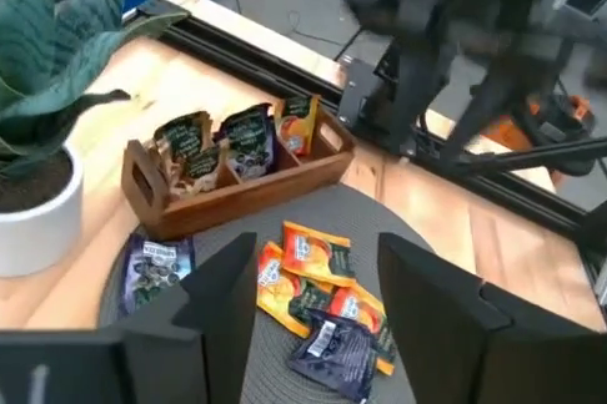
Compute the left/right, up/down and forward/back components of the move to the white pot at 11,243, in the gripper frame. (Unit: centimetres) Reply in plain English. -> The gripper should go 19.4 cm left, 7.5 cm down and 14.3 cm forward.
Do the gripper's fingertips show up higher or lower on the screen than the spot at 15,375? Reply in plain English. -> In the frame, the gripper's fingertips appear higher than the spot at 15,375.
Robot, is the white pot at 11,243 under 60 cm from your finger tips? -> Yes.
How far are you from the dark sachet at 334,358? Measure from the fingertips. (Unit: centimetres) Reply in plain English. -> Approximately 26.3 cm.
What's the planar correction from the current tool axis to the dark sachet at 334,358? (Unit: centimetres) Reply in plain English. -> Go 3.2 cm right and 19.8 cm down.
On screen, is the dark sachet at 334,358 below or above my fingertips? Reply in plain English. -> The dark sachet at 334,358 appears below the fingertips in the photo.
